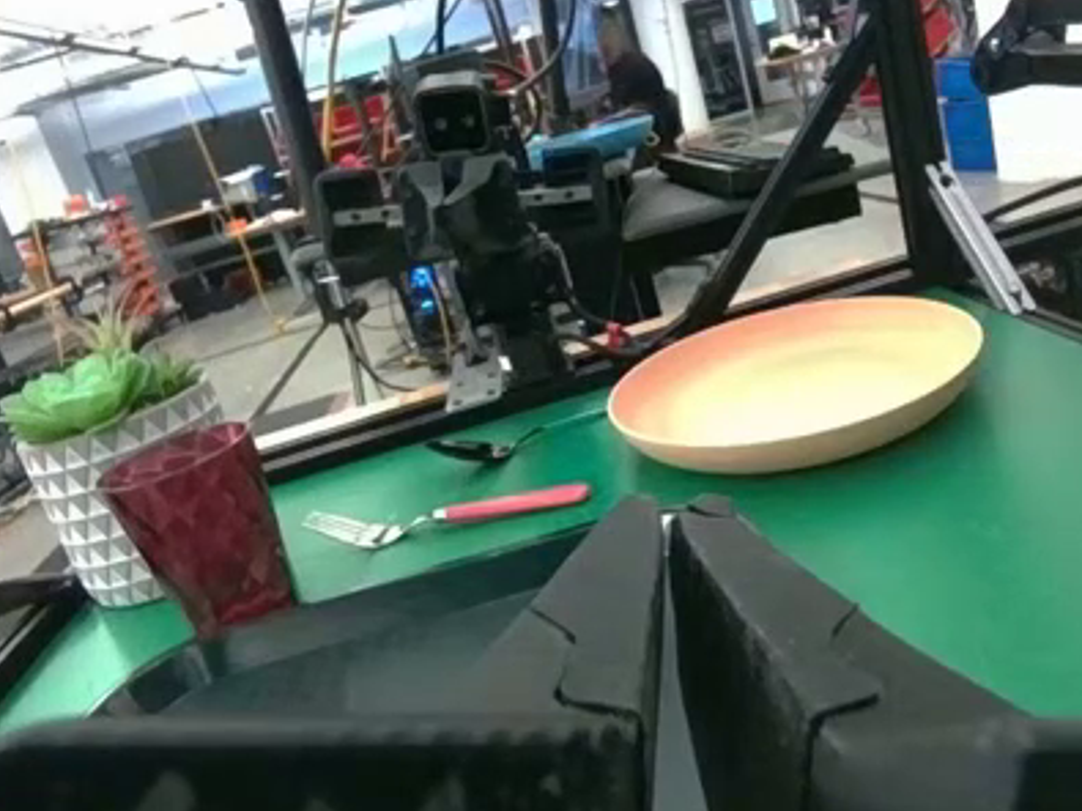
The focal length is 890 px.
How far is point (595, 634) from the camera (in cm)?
6.9
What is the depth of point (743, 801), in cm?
7.3
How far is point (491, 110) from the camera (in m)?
0.662
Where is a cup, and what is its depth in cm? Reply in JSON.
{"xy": [187, 497], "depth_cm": 50.1}
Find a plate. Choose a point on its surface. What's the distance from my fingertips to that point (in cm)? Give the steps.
Where the fingertips would meet: at (665, 533), depth ≈ 11.0 cm
Plate: at (809, 382), depth ≈ 67.5 cm
Ahead = object depth - fingertip depth = 67.5 - 11.0 = 56.5 cm
Right of the fingertips ≈ 16.2 cm
Down from the fingertips ≈ -1.6 cm
Distance = √(ahead² + right² + down²) = √(56.5² + 16.2² + (-1.6)²) = 58.8 cm
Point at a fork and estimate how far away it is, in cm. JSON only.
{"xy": [365, 535], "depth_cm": 68.6}
